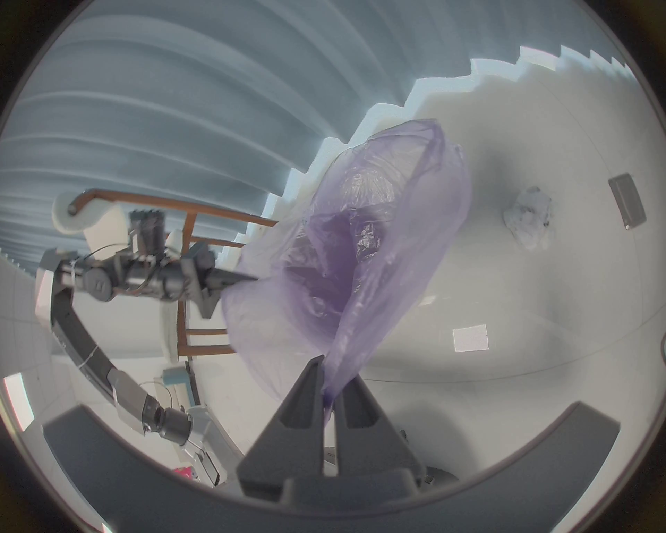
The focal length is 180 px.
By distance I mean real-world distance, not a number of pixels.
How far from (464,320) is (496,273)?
0.118 meters

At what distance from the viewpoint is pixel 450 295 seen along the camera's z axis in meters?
0.345

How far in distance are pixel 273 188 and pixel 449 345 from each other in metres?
0.813

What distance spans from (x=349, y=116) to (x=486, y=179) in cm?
43.3

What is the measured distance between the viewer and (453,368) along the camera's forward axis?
1.040 ft

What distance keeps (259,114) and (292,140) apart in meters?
0.142

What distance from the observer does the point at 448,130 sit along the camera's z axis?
35.1cm

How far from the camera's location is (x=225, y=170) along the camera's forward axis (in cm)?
54.9

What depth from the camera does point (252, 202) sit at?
0.808m

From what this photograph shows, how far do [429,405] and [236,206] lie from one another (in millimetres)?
1029

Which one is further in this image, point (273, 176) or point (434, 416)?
point (273, 176)

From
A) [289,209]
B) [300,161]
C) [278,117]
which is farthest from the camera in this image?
[289,209]

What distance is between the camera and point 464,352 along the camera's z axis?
30.9 centimetres

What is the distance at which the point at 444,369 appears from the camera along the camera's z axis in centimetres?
32.8

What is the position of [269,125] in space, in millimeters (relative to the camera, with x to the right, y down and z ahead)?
(-199, -445, 453)

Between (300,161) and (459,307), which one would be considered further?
(300,161)

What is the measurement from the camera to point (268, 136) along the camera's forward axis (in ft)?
1.553

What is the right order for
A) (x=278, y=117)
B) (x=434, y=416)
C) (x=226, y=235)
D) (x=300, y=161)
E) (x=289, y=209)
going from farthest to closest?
(x=226, y=235) > (x=289, y=209) > (x=300, y=161) > (x=278, y=117) > (x=434, y=416)

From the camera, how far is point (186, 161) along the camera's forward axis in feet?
1.455

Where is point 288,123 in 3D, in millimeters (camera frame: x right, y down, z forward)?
(-148, -476, 484)

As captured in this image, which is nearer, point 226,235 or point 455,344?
point 455,344

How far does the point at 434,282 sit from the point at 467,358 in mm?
183

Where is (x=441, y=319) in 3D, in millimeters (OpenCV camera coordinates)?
(238, 114, 353)
